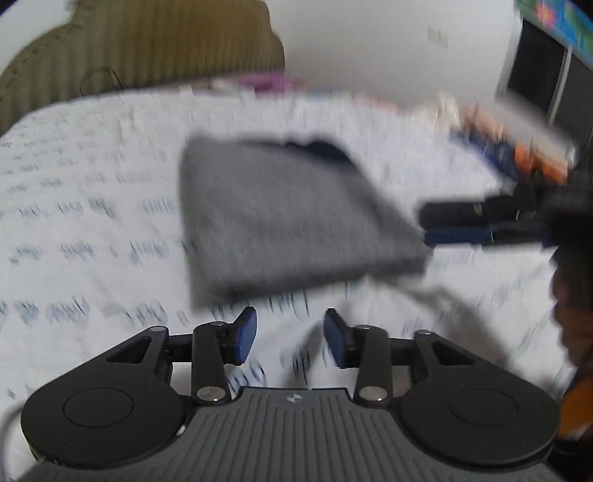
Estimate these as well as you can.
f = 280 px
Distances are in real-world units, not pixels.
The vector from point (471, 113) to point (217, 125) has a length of 1045 millimetres.
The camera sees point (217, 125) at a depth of 464 millimetres.
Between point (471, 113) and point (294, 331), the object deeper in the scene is point (471, 113).
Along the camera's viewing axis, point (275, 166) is 298 millimetres out.
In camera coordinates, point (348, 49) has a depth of 1682 millimetres.
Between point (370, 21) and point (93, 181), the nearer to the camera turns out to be point (93, 181).
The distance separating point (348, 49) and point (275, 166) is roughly 2052 millimetres.
